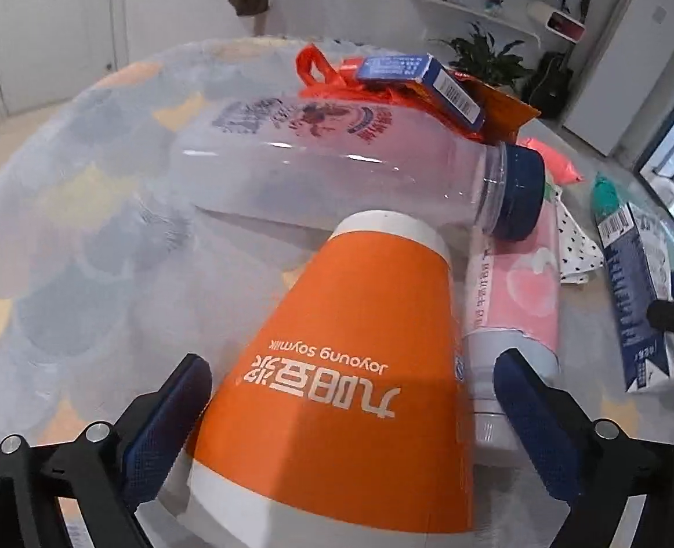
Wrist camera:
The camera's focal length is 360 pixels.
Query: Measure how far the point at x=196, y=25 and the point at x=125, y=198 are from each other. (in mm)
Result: 1678 mm
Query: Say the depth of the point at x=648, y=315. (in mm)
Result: 150 mm
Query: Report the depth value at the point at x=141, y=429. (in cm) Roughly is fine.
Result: 7 cm
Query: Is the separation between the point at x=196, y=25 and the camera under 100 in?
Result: yep
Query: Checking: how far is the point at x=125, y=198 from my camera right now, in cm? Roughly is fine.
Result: 17 cm
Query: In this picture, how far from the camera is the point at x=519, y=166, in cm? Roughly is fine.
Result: 12 cm
